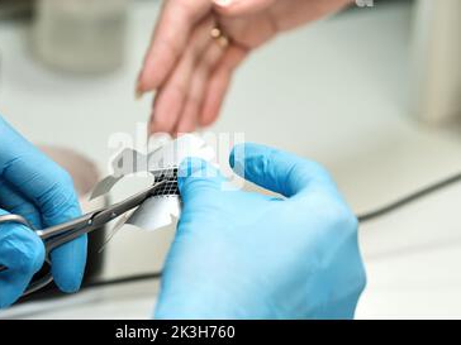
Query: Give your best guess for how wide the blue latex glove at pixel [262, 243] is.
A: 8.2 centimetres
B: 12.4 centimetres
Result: A
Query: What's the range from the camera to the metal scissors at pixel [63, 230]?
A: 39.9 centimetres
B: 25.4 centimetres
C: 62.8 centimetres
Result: C
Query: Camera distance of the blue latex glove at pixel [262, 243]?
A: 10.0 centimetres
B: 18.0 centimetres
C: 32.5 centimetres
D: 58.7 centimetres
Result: D
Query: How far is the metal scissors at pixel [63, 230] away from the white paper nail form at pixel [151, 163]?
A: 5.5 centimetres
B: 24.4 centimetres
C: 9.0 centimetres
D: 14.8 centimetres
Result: A
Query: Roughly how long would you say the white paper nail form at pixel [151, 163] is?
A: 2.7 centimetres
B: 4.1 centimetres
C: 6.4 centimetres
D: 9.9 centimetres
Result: C
